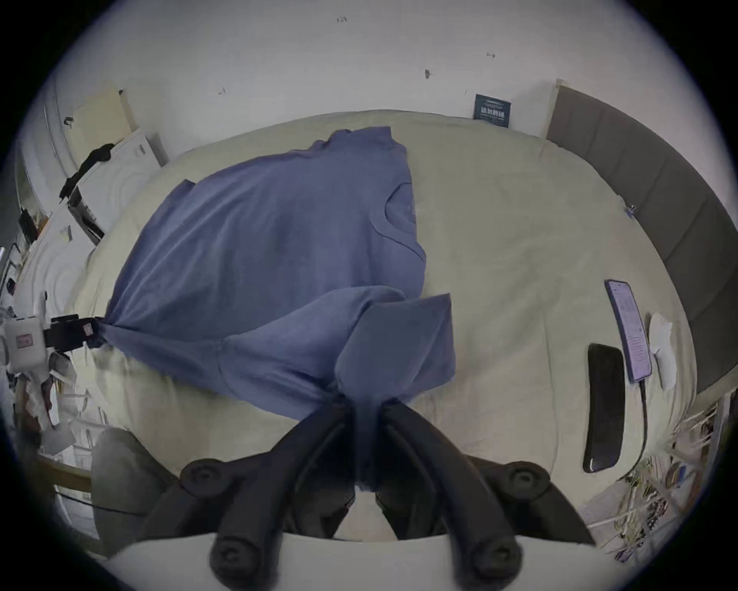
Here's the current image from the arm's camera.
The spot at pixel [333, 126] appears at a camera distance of 0.545m.
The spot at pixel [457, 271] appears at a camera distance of 0.224m.
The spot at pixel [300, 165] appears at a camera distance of 0.346m.
